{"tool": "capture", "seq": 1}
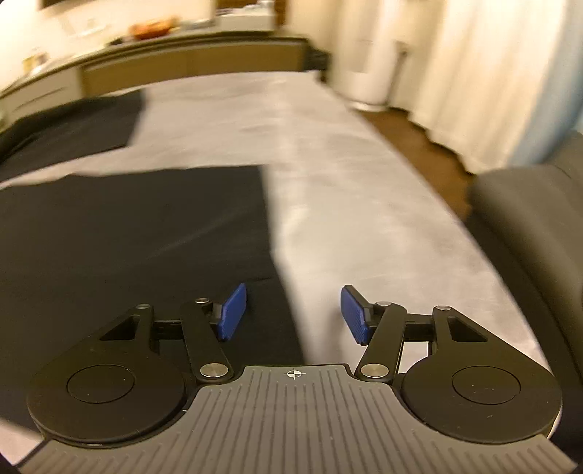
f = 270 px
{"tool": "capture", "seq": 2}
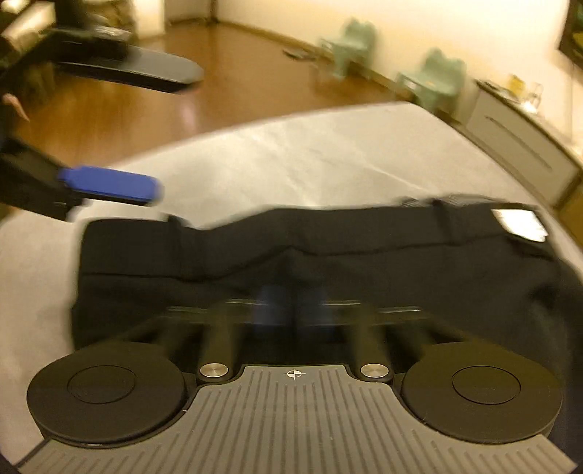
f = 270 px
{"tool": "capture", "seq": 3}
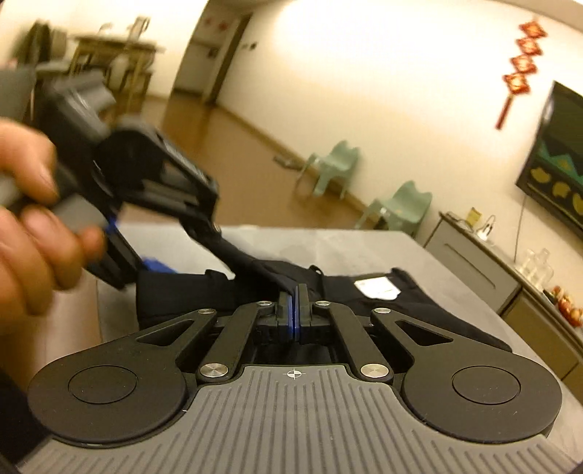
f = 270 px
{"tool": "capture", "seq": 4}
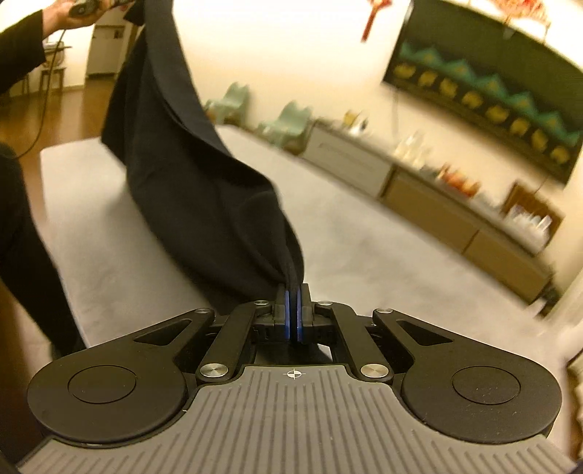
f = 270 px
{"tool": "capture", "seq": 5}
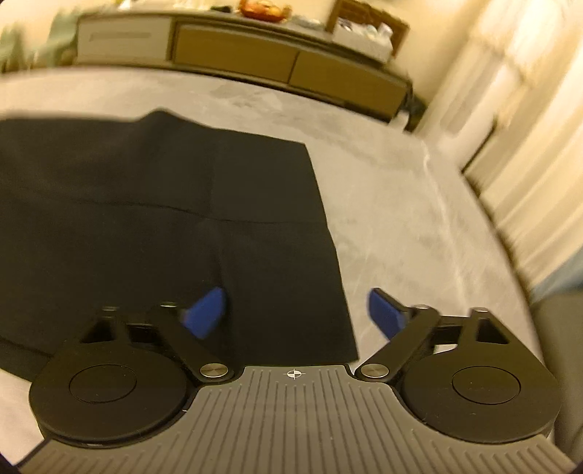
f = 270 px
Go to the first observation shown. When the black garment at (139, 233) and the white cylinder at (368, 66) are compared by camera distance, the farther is the white cylinder.
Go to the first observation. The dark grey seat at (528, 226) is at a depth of 44.1 cm.
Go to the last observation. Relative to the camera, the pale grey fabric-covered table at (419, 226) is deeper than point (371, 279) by 6.5 cm.
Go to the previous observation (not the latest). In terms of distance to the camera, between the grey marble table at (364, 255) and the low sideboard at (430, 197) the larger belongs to the low sideboard.
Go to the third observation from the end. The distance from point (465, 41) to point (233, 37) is 410.3 cm.
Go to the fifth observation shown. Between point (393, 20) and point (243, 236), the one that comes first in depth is point (243, 236).
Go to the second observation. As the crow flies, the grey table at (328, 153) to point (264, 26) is 335.2 cm.
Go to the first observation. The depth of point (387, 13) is 105.7 cm.
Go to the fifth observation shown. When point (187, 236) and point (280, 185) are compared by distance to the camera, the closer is point (187, 236).
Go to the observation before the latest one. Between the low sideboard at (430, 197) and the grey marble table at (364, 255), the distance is 110.7 cm.
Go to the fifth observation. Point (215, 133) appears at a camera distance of 28.9 cm.
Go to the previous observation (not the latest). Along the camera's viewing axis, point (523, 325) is 45.8 cm out.
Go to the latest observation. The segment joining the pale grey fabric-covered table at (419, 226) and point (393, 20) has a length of 153.6 cm.
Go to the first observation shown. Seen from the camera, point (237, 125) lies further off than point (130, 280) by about 15.3 cm.
